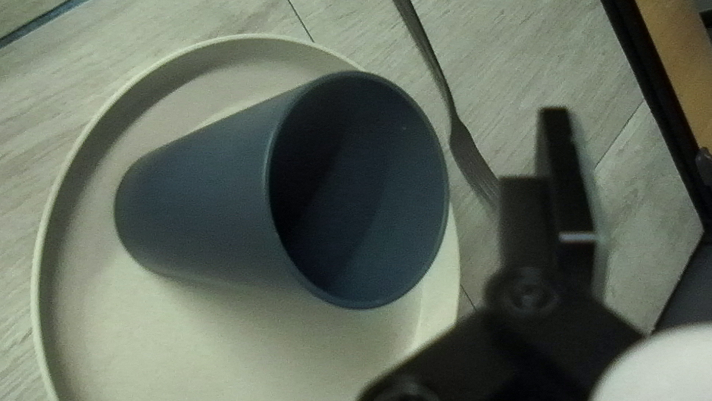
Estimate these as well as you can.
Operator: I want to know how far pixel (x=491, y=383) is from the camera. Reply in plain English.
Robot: Relative to the camera, pixel (x=491, y=383) sits at a depth of 10.4 centimeters.
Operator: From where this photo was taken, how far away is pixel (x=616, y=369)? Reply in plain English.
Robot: The depth at pixel (x=616, y=369) is 8.1 centimeters.
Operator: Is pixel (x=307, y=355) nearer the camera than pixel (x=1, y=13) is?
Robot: No
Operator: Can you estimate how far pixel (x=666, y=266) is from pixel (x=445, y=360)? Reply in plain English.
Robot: The distance of pixel (x=445, y=360) from pixel (x=666, y=266) is about 67.1 centimeters.
